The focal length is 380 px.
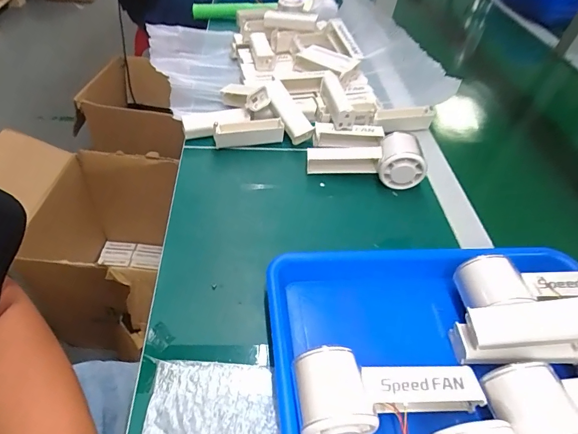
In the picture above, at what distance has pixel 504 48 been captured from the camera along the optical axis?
3.151ft

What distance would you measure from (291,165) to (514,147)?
85.7 centimetres

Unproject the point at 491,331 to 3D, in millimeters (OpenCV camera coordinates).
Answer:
(169, 96, 335)

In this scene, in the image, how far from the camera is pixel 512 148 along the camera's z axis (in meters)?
1.133

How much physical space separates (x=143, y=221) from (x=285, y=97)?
719mm

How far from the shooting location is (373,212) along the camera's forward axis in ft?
1.649

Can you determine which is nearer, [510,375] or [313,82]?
[510,375]

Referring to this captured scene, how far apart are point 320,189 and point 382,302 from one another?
169 millimetres

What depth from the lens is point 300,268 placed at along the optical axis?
0.407 metres

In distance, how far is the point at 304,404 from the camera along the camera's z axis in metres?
0.304

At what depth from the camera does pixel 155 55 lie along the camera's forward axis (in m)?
0.679

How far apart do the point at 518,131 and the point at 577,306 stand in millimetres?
930

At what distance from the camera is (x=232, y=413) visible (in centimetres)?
31.5

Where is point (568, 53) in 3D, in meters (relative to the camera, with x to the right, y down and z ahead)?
(0.585, -0.344, 0.858)

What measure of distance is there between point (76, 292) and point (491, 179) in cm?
119.3

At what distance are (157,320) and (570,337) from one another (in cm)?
35.3

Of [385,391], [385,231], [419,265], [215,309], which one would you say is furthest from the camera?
[385,231]

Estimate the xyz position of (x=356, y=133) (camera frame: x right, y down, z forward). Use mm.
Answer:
(99, -125, 580)

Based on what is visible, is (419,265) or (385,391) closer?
(385,391)

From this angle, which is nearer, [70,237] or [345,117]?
[345,117]

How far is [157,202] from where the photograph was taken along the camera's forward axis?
1.067m

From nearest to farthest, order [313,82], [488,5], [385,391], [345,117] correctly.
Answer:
[385,391]
[345,117]
[313,82]
[488,5]

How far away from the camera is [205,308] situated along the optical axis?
1.250 feet
